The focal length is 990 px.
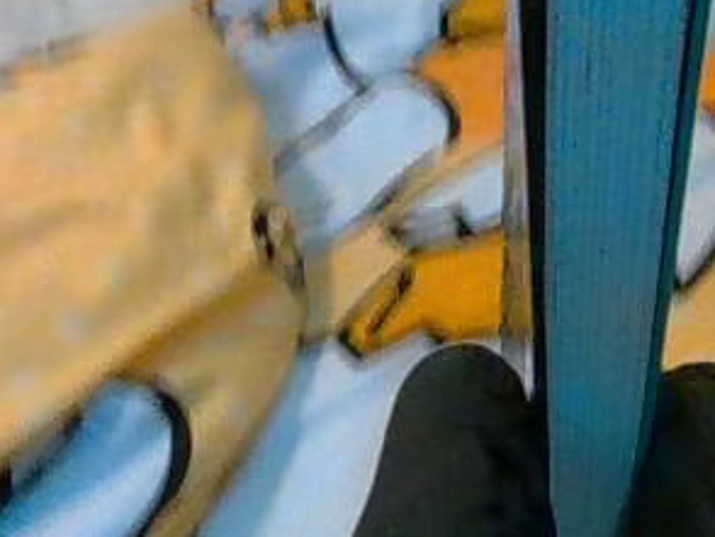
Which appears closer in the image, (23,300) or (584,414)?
(584,414)

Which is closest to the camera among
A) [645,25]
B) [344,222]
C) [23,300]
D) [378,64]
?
[645,25]

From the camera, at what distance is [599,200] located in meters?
0.070

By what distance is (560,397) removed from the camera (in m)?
0.076

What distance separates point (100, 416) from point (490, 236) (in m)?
0.147

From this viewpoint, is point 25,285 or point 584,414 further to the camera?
point 25,285

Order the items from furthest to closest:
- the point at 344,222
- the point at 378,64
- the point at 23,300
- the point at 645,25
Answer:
1. the point at 378,64
2. the point at 344,222
3. the point at 23,300
4. the point at 645,25

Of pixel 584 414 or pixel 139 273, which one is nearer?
pixel 584 414

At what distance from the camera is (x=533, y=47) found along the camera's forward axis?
0.067 metres

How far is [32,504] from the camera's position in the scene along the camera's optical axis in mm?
279

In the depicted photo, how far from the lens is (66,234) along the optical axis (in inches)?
14.08

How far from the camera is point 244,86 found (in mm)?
460

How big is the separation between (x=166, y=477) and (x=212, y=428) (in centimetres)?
2.1

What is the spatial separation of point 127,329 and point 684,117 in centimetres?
26.5

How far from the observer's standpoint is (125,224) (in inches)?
13.90

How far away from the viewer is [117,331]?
12.41 inches

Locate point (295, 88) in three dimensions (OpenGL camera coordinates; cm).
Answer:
(-3.1, 9.3, -52.8)

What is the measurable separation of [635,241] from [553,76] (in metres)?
0.014

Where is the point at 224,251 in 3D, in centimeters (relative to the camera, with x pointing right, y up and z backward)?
(-4.4, 0.5, -34.9)

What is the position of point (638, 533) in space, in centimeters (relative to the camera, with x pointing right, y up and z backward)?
(2.3, -2.1, -7.6)

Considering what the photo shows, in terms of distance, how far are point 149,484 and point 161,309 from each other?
6.1 cm

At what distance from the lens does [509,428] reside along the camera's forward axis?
77mm

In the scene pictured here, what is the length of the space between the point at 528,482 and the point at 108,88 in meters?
0.389
